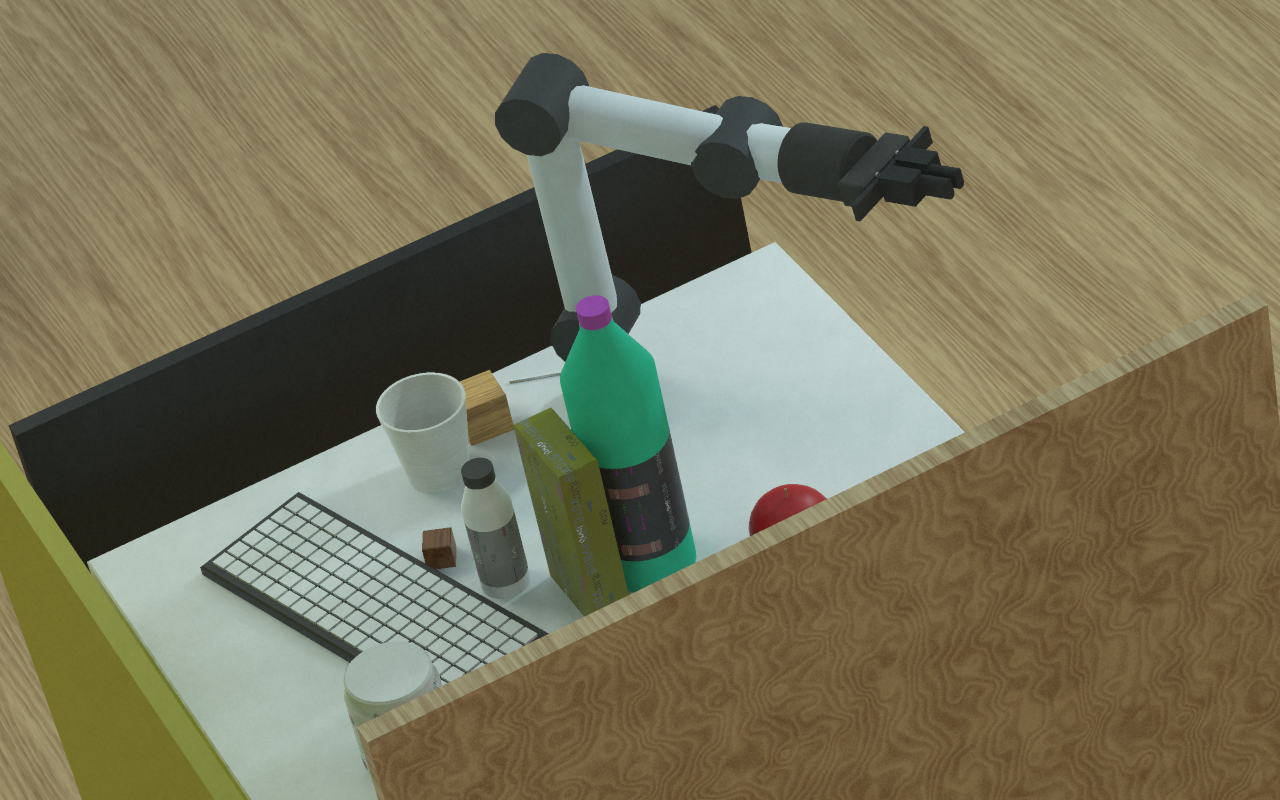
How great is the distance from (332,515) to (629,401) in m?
0.42

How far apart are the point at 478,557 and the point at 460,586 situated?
43mm

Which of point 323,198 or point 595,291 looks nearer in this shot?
point 595,291

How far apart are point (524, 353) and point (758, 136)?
1.763 ft

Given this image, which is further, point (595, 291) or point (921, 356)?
point (921, 356)

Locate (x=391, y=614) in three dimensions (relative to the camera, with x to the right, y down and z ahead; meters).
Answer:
(-0.232, 0.201, 4.052)

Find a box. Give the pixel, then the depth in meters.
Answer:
(571,512), 3.921 meters

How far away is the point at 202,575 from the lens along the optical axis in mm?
4167

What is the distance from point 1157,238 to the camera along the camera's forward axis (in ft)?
17.43

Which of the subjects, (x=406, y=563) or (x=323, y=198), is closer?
(x=406, y=563)

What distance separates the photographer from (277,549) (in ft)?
13.62

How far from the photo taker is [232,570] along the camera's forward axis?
4.14m

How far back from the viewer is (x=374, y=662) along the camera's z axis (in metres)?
3.87

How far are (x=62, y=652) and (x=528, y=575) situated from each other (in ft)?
1.44

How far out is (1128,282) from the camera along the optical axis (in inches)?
206.96

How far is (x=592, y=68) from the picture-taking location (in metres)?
5.79

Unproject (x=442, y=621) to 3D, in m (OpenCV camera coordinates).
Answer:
(-0.184, 0.206, 4.032)

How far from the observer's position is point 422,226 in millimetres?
5585
